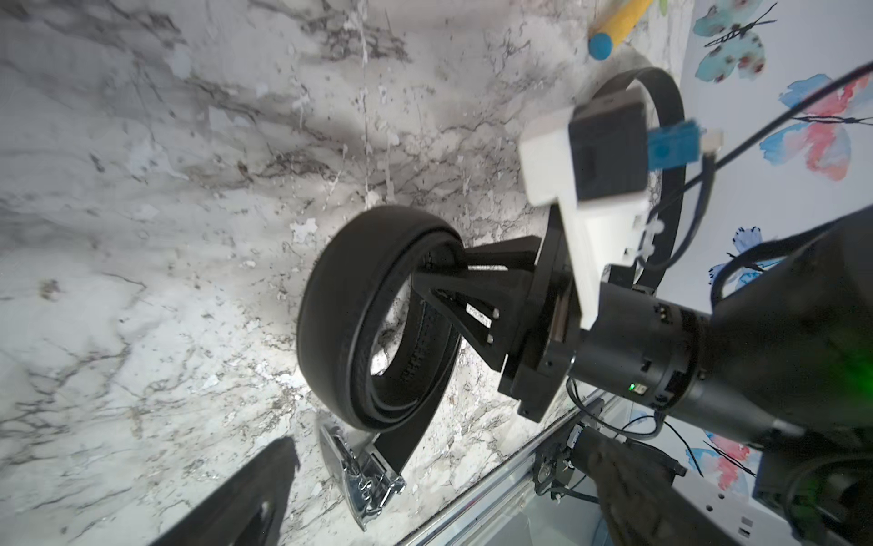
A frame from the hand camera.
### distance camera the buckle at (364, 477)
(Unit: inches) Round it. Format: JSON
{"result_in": 8}

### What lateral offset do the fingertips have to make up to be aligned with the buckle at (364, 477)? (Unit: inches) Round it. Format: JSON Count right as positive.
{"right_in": -2}

